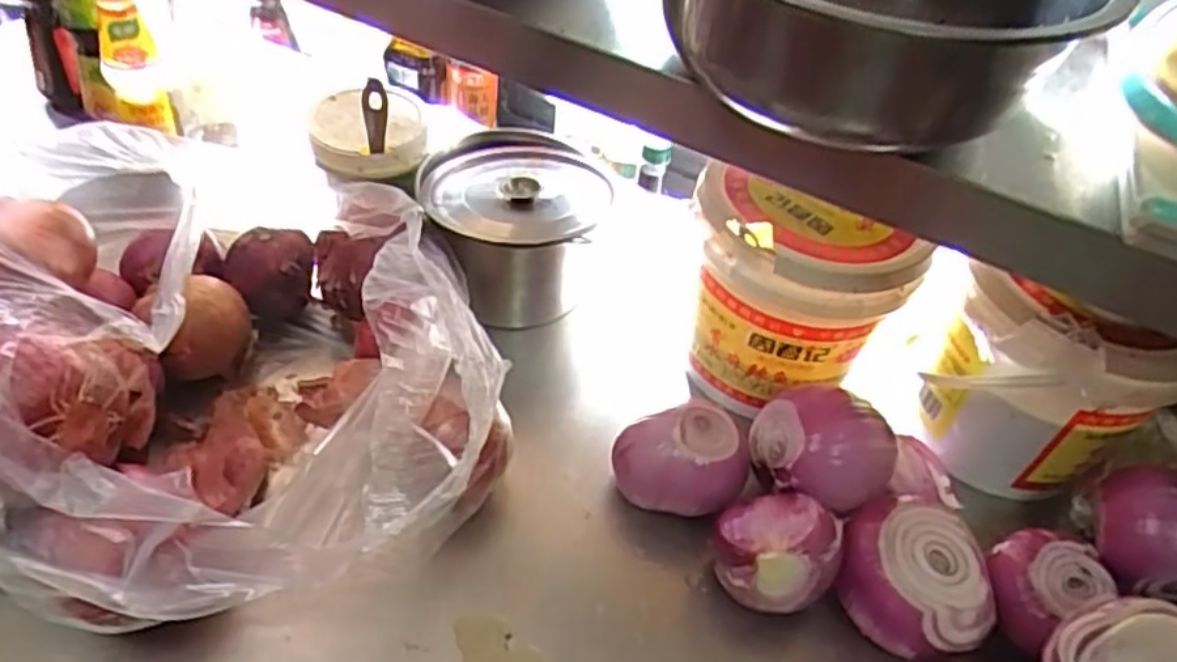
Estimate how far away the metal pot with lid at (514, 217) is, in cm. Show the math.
Edge pixels: (414, 193), (615, 193)
Physical span ≈ 18.5 cm
Span in pixels = 615 - 414 = 201 px
Focal length ≈ 820 px
Depth = focal length · physical span / span in pixels = 820 · 18.5 / 201 = 75.5 cm
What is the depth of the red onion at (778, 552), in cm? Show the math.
Edge pixels: (714, 552), (843, 552)
Physical span ≈ 9.2 cm
Span in pixels = 843 - 714 = 129 px
Depth = focal length · physical span / span in pixels = 820 · 9.2 / 129 = 58.5 cm
